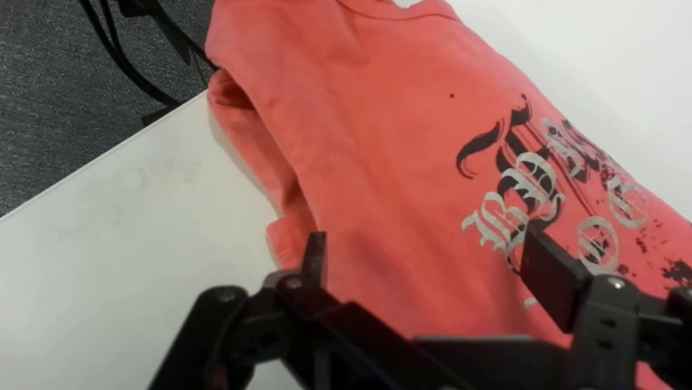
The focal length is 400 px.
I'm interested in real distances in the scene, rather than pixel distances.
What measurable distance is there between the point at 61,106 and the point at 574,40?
1.023 meters

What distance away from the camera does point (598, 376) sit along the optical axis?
0.242ft

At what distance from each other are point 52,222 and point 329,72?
0.171 m

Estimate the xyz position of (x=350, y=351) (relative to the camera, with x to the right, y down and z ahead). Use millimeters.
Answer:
(1, 33, 85)

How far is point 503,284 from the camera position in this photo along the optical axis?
0.177 meters

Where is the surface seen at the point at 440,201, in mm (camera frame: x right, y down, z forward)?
(43, 3, 184)

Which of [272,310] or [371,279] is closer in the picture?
[272,310]

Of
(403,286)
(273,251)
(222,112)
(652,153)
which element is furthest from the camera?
(652,153)

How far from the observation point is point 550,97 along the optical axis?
0.253 metres

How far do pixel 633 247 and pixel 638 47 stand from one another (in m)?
0.155

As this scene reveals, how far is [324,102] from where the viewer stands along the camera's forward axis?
0.198 m

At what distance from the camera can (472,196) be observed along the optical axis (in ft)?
0.602

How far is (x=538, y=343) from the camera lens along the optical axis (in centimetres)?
9.5

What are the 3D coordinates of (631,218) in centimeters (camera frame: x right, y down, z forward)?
(13.6, 1.0, 19.0)

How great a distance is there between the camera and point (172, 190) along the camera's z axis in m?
0.225

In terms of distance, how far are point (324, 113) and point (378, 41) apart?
5.2 cm

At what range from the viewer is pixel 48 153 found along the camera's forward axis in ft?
2.936

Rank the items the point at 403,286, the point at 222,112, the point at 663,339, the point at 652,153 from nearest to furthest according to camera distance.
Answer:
the point at 663,339 < the point at 403,286 < the point at 222,112 < the point at 652,153

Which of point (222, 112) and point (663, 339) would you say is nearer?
point (663, 339)

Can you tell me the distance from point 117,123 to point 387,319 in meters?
0.939

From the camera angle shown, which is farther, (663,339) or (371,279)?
(371,279)

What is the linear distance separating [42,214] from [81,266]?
3.5 cm

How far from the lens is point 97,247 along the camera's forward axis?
0.718ft
